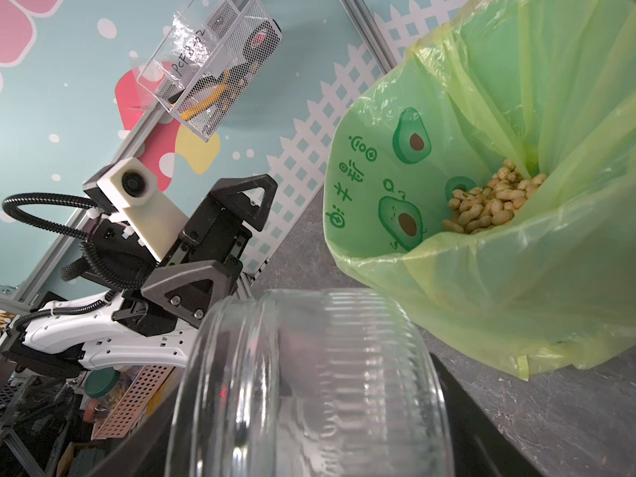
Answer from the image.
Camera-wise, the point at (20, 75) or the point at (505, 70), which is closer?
The closer one is the point at (505, 70).
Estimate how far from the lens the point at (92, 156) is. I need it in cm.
It's 55.8 cm away.
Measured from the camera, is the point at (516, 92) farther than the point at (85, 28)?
no
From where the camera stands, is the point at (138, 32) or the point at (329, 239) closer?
The point at (329, 239), by the look of it.
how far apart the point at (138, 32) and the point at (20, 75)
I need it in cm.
About 22.3 cm.
